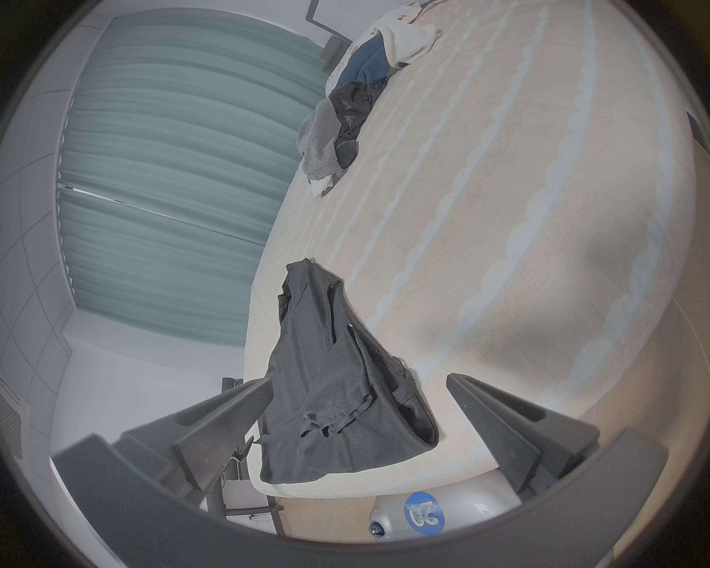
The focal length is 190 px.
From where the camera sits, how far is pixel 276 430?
1.199 feet

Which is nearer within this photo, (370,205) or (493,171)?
(493,171)

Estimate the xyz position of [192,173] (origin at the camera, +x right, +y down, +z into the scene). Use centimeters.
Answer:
(-126.2, -86.0, 107.4)

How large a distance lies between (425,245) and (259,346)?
0.740m

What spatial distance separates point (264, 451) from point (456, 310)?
63.6 centimetres

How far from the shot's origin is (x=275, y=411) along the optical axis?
389 mm

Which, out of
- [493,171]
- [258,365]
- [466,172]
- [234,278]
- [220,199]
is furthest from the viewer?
[234,278]

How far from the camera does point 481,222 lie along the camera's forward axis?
4.94 inches

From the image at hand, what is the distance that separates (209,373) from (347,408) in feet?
8.552

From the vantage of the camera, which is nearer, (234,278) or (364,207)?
(364,207)

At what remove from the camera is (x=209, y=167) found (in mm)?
1108

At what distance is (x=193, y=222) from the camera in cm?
130.5

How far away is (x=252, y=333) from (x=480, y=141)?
112.2 centimetres

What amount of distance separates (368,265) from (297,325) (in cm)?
22.0

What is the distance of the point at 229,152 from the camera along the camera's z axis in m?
1.108

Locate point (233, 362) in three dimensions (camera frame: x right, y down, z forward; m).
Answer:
(-1.623, 1.042, 2.196)

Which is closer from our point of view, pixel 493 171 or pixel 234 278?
pixel 493 171

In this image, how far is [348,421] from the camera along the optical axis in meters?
0.183

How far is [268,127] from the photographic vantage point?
1102mm

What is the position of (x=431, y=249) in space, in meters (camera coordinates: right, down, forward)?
(0.068, -0.031, 0.162)

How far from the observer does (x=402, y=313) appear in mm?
175

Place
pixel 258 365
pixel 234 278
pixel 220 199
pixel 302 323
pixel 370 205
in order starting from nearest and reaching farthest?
pixel 370 205 → pixel 302 323 → pixel 258 365 → pixel 220 199 → pixel 234 278

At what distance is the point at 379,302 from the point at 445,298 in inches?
3.06
